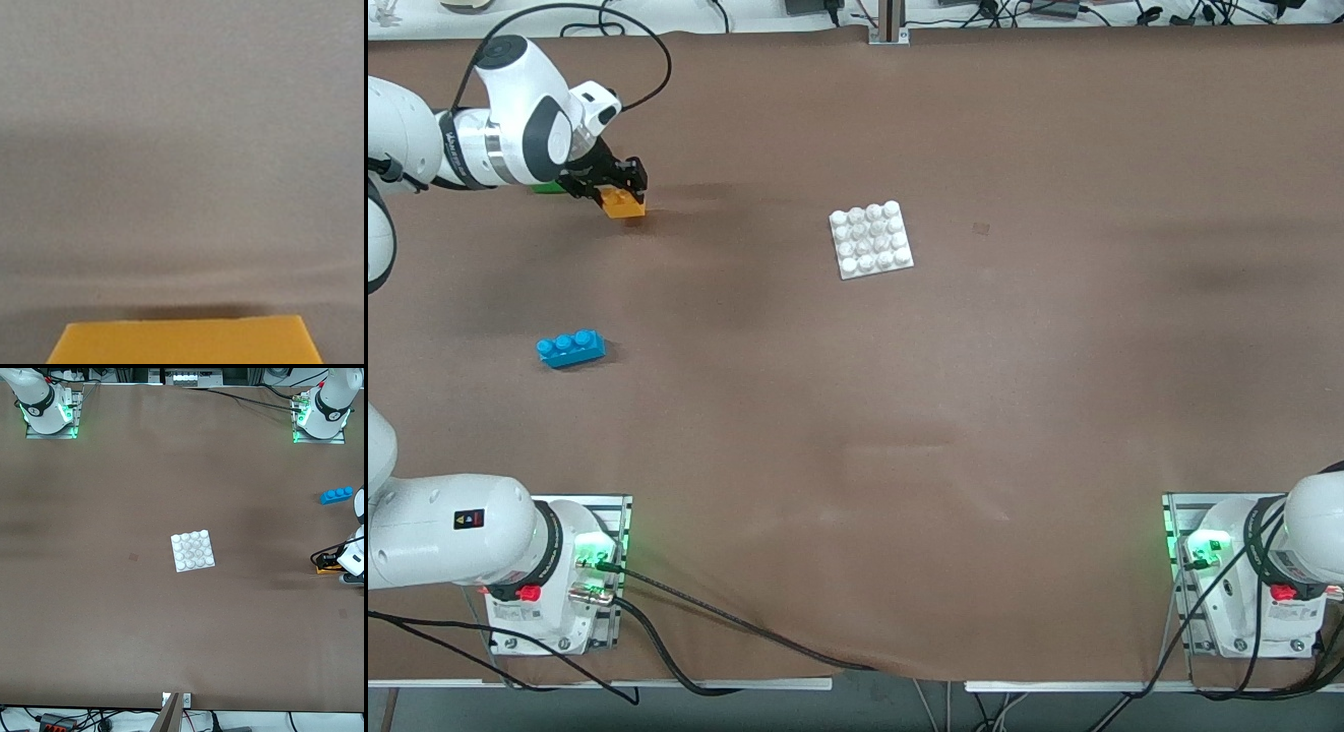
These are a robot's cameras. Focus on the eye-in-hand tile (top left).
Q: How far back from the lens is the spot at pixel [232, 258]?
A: 19.7 centimeters.
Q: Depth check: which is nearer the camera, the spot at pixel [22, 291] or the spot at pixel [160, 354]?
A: The spot at pixel [160, 354].
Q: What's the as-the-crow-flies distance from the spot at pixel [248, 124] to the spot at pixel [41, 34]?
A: 6.4 centimeters.
